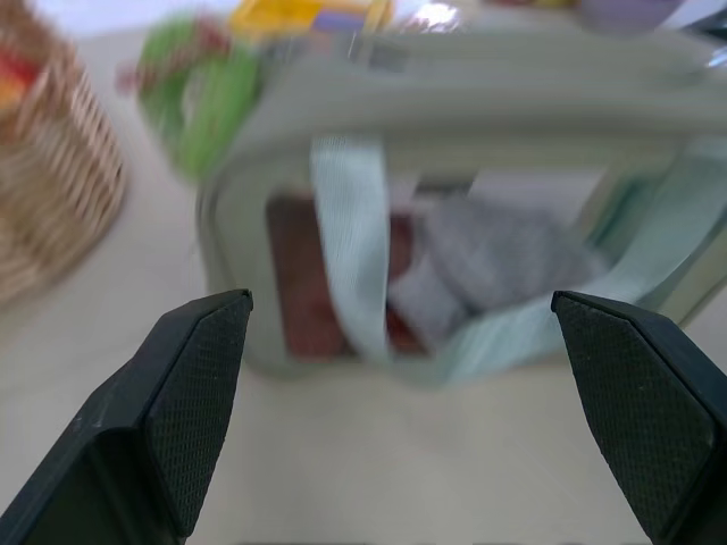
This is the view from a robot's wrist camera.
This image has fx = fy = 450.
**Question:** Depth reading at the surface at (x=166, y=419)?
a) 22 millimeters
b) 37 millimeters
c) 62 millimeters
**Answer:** c)

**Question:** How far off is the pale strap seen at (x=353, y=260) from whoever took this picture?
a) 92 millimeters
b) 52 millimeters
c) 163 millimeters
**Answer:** c)

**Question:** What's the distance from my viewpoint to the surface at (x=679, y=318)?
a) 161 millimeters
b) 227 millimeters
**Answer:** b)

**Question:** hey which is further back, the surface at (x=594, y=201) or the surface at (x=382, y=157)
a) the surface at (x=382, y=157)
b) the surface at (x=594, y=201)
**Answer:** b)

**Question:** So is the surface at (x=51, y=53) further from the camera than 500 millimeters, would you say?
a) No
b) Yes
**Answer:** a)

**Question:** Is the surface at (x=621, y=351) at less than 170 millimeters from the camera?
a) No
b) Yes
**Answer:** b)

